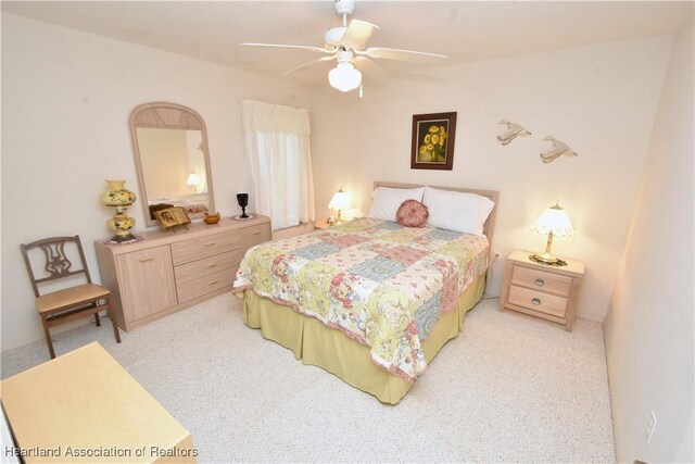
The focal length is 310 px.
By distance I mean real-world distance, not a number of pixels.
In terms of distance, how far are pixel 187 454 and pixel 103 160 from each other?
2634mm

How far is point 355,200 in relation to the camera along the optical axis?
4.27 metres

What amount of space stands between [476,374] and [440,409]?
0.45 m

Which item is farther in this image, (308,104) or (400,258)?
(308,104)

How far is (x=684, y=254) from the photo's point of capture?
131 cm

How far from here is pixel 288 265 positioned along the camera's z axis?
88.6 inches

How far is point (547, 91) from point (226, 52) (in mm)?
2968

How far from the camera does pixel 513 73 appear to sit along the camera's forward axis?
2.88m

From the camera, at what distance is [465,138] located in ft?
10.7

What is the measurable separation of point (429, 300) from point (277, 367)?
1.19 metres

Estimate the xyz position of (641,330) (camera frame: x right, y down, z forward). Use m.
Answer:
(1.58, 0.53, 1.65)

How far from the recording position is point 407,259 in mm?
2336

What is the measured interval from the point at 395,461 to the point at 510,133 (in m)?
2.88

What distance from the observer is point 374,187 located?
400cm

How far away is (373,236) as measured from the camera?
9.66 ft

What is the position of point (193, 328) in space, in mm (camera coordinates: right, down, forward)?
(-1349, 849, 2695)

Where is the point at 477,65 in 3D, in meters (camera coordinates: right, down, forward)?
(1.29, -1.65, 3.05)

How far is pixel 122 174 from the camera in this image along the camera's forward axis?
2771 mm

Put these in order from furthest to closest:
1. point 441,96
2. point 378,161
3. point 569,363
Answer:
1. point 378,161
2. point 441,96
3. point 569,363

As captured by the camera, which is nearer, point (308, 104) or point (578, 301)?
point (578, 301)

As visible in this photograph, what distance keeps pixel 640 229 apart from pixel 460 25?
6.36ft

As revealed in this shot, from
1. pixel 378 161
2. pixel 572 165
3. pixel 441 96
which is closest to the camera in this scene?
pixel 572 165
